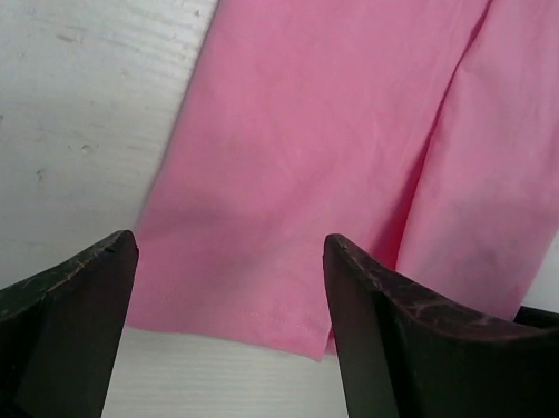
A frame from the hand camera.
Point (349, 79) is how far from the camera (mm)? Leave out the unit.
208
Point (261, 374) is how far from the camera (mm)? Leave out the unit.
231
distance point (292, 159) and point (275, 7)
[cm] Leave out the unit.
6.8
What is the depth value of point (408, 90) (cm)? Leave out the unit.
22.1
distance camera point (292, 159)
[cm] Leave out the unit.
20.7
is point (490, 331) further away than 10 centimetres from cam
nope
